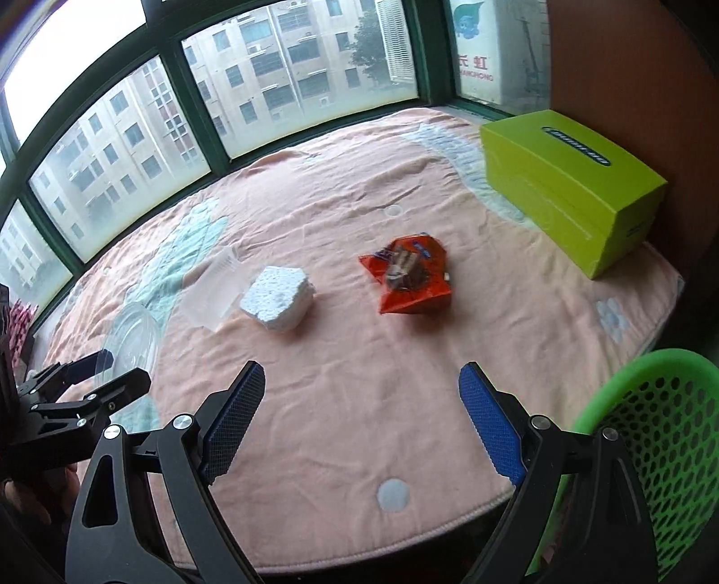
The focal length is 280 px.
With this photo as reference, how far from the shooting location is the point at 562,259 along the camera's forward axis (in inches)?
9.01

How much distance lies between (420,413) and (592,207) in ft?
0.73

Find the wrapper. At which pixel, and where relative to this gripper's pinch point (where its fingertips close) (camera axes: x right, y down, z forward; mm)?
(411,276), offset (39, -47, 92)

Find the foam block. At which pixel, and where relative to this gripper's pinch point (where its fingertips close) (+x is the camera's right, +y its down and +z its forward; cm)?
(279, 292), offset (-7.7, -3.4, 12.0)

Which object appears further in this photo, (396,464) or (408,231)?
(408,231)

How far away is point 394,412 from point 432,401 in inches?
1.11

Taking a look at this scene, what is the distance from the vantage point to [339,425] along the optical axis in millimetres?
185

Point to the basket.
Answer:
(665, 449)

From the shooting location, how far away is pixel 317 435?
183mm

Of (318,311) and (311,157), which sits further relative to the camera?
(311,157)

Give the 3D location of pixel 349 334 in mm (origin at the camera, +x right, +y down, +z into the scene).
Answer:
(-10, 37, 235)

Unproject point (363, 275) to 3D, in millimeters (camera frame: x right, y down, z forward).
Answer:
(2, -15, 275)

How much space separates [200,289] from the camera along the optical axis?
0.24m

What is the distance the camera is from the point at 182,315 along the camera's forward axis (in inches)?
11.86

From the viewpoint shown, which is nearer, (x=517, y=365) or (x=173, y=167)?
(x=517, y=365)

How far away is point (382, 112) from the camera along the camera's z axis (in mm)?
637

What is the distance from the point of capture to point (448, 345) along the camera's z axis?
0.21 m

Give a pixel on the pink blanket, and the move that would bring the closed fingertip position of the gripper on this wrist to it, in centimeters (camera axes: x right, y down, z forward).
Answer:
[342,360], offset (-1.7, 2.0, 9.1)

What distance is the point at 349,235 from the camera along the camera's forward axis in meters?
0.32

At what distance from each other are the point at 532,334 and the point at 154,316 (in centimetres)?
45.1

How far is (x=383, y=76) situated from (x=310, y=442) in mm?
810

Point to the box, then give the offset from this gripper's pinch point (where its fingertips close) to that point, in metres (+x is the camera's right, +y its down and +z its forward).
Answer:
[571, 189], offset (0.188, -0.128, 0.056)
